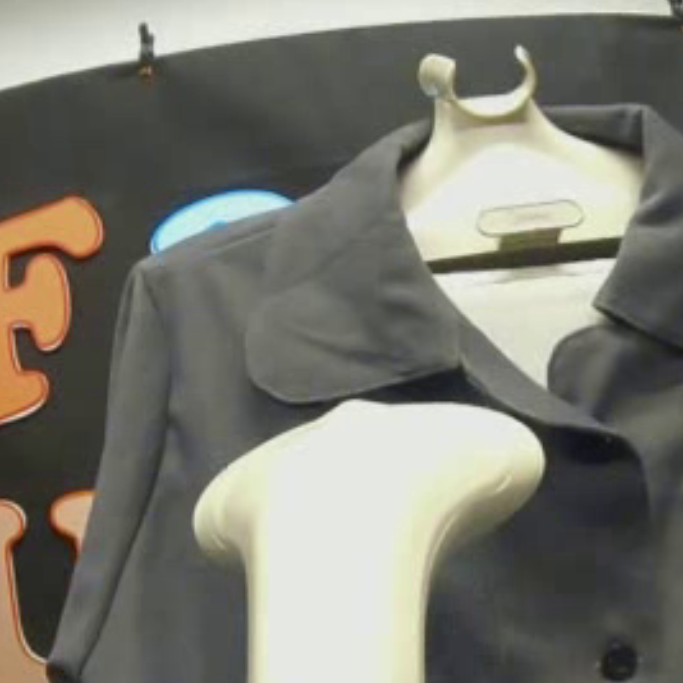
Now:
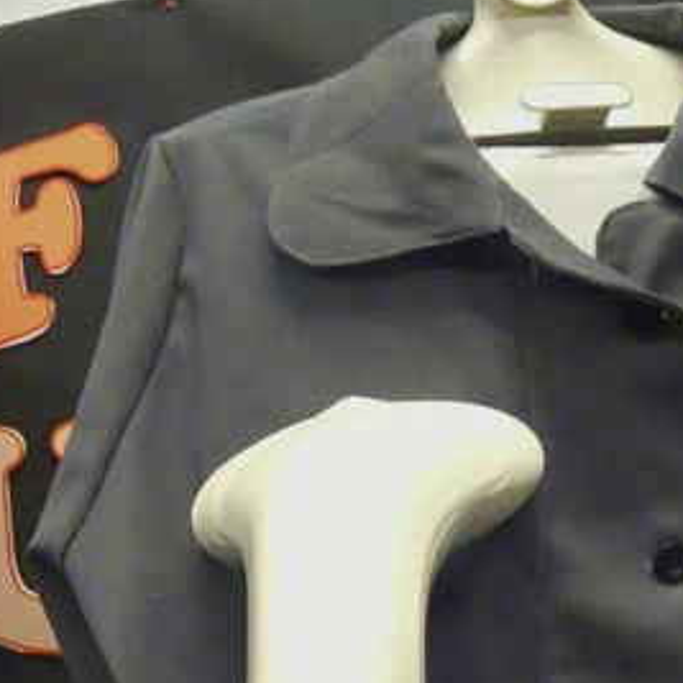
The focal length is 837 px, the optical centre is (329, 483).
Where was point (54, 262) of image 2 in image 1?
[45, 338]
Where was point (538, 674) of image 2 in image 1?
out of view
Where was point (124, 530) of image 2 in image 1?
[131, 644]
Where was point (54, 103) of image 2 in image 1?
[38, 174]
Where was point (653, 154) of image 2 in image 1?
[602, 275]
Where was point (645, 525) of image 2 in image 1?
[594, 629]
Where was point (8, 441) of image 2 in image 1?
[9, 514]
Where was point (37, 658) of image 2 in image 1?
out of view
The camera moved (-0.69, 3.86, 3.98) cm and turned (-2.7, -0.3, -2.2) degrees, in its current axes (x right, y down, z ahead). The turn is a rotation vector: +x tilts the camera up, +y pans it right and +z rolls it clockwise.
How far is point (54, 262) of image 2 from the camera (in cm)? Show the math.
Match in image 1: (45, 338)
Lens distortion: too large to triangulate
Depth by eye ≈ 102.0 cm
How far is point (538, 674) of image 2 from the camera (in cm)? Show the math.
Match in image 1: out of view, so can't triangulate
Depth by eye ≈ 27.8 cm
